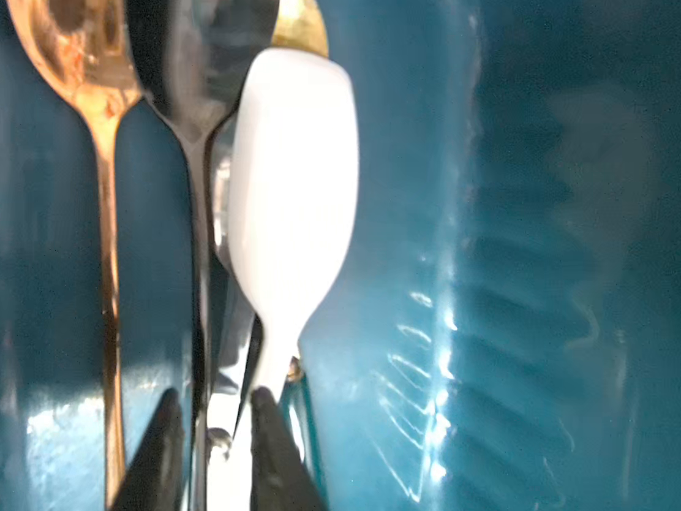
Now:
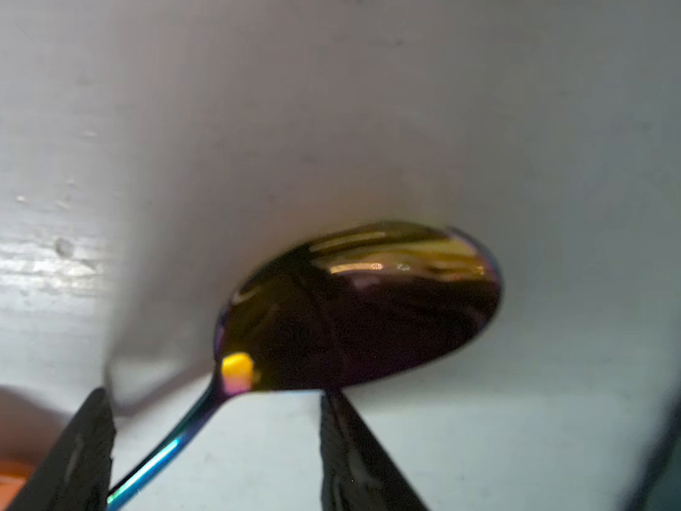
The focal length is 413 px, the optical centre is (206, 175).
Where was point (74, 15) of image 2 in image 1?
out of view
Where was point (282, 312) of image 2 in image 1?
moved
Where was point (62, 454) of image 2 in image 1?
on the gripper
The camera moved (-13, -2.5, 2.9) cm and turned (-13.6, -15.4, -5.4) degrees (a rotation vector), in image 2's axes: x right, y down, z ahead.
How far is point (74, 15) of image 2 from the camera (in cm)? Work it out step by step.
In image 1: out of view, so can't triangulate
Depth ≈ 6.6 cm
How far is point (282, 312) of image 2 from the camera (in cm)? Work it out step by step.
In image 1: it moved, so can't triangulate
Depth ≈ 8.2 cm
